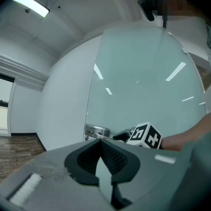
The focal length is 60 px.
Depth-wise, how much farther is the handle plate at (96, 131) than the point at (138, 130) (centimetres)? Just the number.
16.8

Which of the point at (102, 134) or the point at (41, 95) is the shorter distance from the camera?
point at (102, 134)

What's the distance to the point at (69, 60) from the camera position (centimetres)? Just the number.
90.8

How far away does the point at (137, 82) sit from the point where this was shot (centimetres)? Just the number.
36.6

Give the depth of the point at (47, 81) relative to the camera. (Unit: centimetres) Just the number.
128.0

